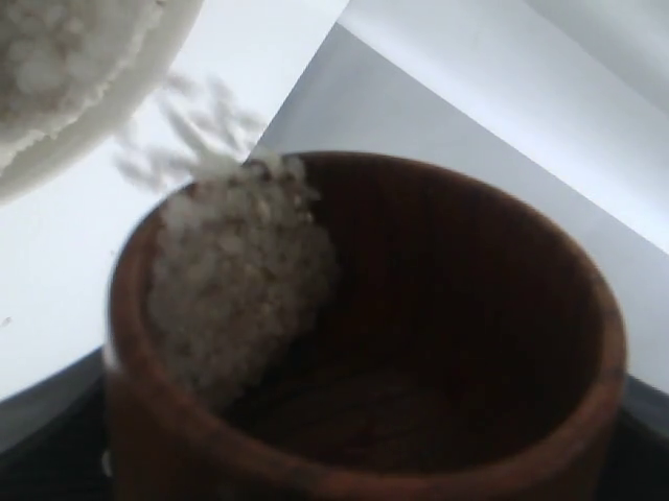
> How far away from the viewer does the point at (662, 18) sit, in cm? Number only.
31.5
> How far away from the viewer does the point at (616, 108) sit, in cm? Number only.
32.1
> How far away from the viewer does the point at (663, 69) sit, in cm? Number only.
31.5
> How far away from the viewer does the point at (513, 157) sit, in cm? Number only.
36.6
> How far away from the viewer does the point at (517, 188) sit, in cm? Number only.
36.7
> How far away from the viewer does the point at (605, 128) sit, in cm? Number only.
32.4
